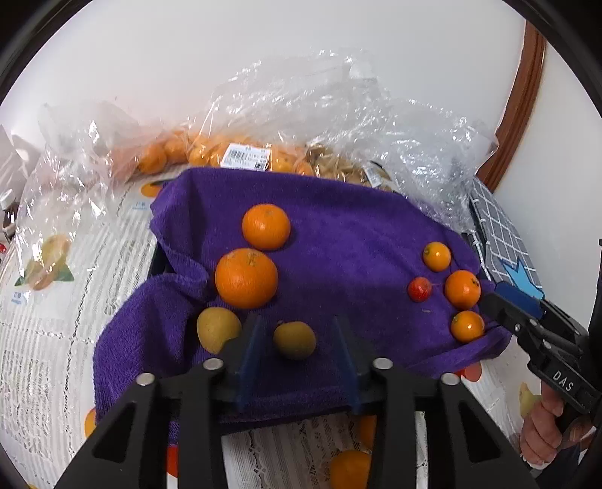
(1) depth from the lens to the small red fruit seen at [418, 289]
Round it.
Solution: 19 centimeters
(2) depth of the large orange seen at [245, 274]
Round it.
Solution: 14 centimeters
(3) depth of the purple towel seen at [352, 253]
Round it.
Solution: 22 centimeters
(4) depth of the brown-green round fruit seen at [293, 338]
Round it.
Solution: 13 centimeters
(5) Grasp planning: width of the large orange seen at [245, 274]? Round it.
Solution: 4 centimeters
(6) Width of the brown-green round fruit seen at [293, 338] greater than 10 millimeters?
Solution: yep
